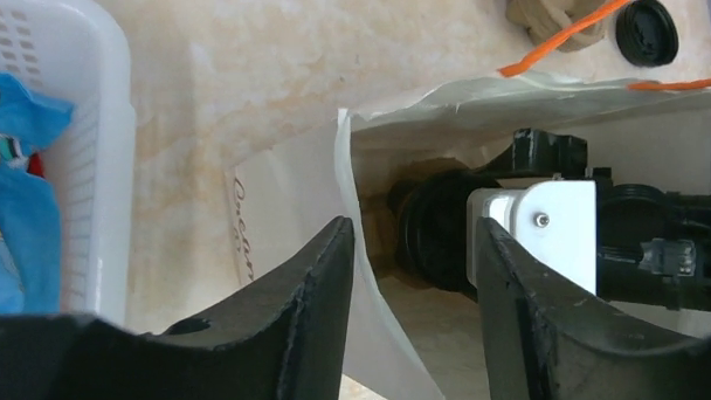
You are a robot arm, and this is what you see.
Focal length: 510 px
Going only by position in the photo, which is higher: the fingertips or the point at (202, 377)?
The fingertips are higher in the photo.
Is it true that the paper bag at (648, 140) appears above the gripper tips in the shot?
Yes.
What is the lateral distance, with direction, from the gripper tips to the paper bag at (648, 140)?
Estimate: 140 mm to the right.
